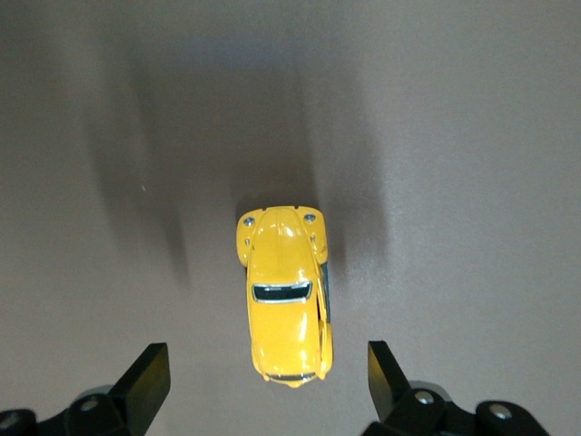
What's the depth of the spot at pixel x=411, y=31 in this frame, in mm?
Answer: About 165 mm.
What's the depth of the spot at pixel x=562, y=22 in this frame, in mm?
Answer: About 159 mm.
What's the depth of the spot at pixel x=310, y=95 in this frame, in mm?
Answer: About 175 mm.
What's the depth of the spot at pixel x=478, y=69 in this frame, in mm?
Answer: About 166 mm.
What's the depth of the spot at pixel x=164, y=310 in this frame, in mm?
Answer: About 207 mm.
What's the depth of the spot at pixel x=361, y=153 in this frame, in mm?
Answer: About 179 mm.
